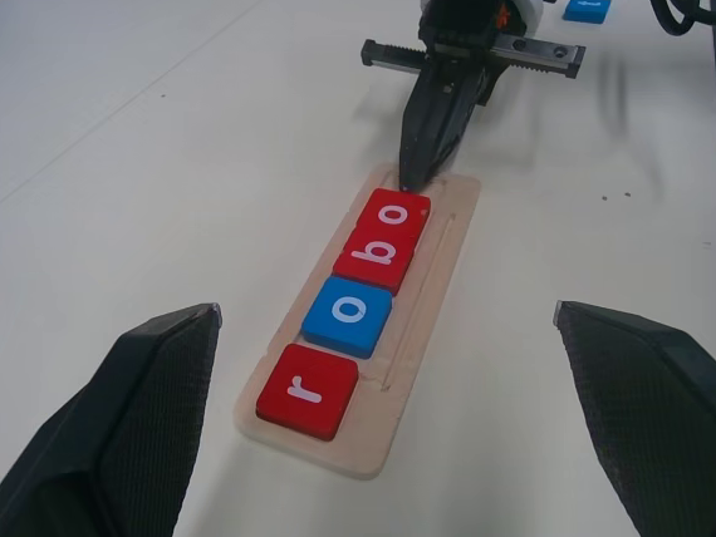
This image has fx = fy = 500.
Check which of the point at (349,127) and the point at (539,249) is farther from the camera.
the point at (349,127)
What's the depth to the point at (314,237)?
9.8 inches
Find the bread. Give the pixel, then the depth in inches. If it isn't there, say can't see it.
can't see it
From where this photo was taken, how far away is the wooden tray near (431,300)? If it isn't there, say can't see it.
8.5 inches
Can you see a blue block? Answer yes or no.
yes
